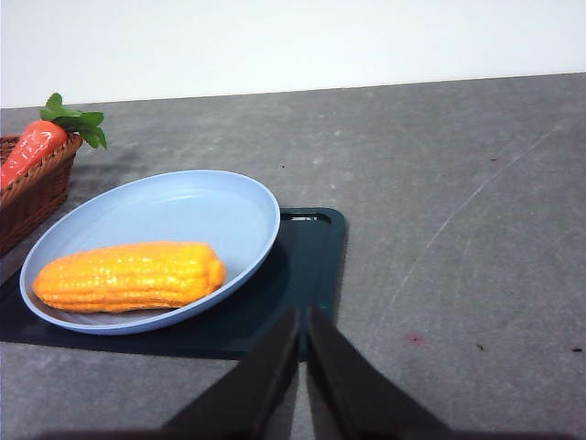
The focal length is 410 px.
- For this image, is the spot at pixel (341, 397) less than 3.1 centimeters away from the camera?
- nope
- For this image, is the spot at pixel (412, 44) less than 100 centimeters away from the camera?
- yep
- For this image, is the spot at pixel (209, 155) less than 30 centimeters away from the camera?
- nope
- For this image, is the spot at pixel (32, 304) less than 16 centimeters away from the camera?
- nope
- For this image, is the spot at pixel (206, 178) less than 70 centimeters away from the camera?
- yep
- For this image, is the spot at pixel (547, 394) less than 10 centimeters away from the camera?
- nope
